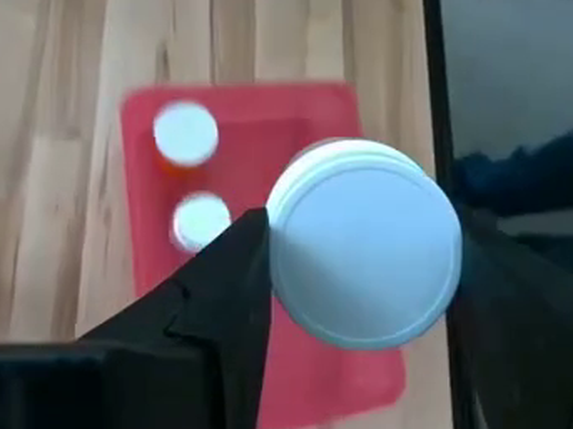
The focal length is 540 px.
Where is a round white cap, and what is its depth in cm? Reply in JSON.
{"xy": [184, 126], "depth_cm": 39.7}
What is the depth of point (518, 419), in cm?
7.7
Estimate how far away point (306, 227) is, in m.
0.095
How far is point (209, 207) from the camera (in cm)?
38.3
